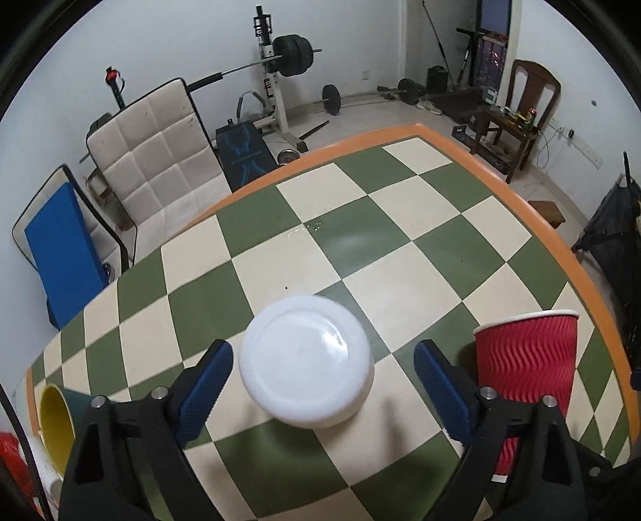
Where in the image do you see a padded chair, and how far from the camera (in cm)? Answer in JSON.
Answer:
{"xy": [156, 160], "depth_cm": 62.6}

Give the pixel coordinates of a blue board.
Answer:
[60,249]

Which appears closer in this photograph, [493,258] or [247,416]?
[247,416]

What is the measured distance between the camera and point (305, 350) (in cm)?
9.4

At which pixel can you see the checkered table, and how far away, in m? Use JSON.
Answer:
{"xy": [401, 225], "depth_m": 0.235}

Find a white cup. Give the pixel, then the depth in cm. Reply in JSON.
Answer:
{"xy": [307, 371], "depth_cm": 9.0}

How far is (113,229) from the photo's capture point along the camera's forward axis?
1286mm

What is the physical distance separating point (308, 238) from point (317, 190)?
0.226 ft

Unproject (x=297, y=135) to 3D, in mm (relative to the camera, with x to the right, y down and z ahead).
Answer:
(-192, -1046, 1676)

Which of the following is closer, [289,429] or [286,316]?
[286,316]

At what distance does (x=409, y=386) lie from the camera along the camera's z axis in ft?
0.526

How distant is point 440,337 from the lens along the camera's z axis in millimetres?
176

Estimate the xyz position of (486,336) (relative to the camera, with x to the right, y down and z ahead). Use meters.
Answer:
(0.106, 0.041, 0.129)

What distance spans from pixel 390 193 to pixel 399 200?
1.4 cm

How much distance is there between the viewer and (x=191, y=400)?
6.7 centimetres

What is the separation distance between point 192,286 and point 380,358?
184mm

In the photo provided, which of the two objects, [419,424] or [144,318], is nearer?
[419,424]

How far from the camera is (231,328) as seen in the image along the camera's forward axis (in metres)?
0.194

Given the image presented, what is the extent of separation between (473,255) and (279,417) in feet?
0.729

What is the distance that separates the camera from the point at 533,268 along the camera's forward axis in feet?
0.641

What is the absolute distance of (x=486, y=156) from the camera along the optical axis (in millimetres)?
1422
